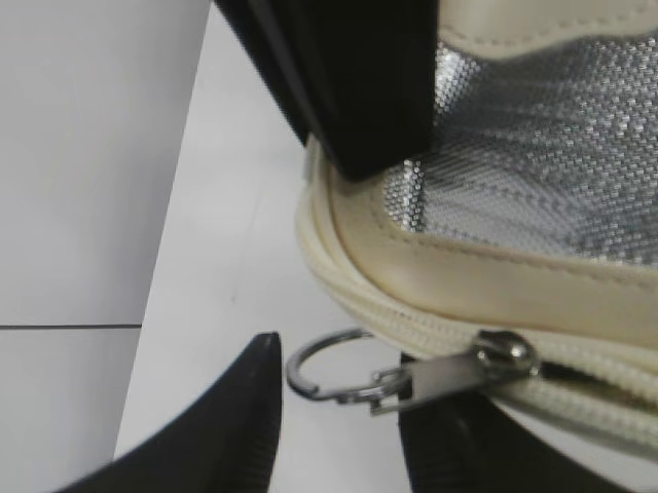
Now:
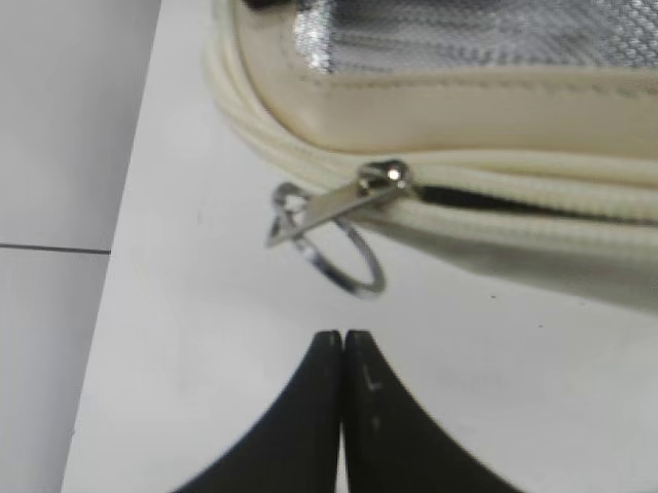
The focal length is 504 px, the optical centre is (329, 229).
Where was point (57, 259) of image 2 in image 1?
[86, 336]
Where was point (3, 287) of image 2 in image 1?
[34, 368]
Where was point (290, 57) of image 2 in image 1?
[380, 217]
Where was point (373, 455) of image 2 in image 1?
on the gripper
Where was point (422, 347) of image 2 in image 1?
hidden
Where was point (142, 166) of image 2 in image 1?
[172, 242]
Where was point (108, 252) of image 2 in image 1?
[139, 325]
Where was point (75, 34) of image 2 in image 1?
[107, 116]
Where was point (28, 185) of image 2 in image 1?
[60, 265]
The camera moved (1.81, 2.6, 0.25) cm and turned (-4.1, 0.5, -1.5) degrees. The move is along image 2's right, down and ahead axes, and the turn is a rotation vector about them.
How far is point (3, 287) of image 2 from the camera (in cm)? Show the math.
In image 1: (34, 368)
Lens distortion: small
With the camera's turn undone = (34, 368) rotated by (4.1, -0.5, 1.5) degrees = (30, 323)
Shift in y = 323 − 287 = 36 px
Pixels from centre = 323 − 229 = 94 px
Depth = (focal length × move down − pixels from centre × move ahead) / shift = (504 × 2.6 − 94 × 0.25) / 36 = (1310.4 − 23.5) / 36 = 1286.9 / 36 = 35.7 cm
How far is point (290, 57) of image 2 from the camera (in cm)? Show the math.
In image 1: (380, 217)
Lens distortion: small
With the camera's turn undone = (380, 217) rotated by (4.1, -0.5, 1.5) degrees = (377, 182)
Shift in y = 182 − 57 = 125 px
Pixels from centre = 182 − 229 = -47 px
Depth = (focal length × move down − pixels from centre × move ahead) / shift = (504 × 2.6 − (-47) × 0.25) / 125 = (1310.4 − (-11.75)) / 125 = 1322.15 / 125 = 10.6 cm
